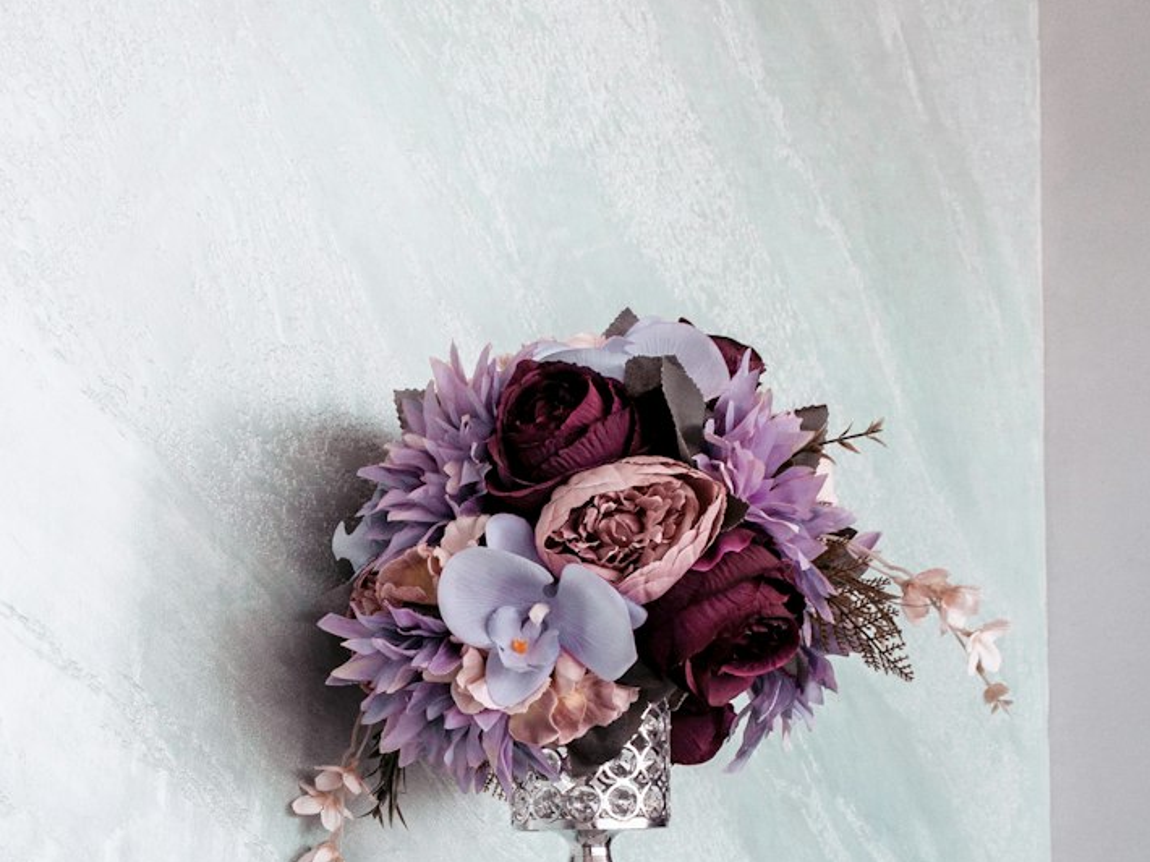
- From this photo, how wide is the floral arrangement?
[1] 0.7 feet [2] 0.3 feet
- 1
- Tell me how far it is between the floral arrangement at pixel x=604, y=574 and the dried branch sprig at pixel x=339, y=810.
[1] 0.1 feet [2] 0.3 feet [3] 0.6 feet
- 3
